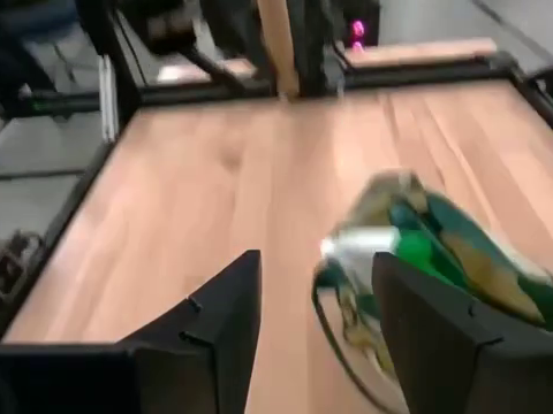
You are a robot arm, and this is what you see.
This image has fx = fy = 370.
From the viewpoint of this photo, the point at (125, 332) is 40.0 cm away.
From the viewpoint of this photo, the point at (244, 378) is 8.7 cm away.
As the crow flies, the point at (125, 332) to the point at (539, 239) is 47.5 cm.
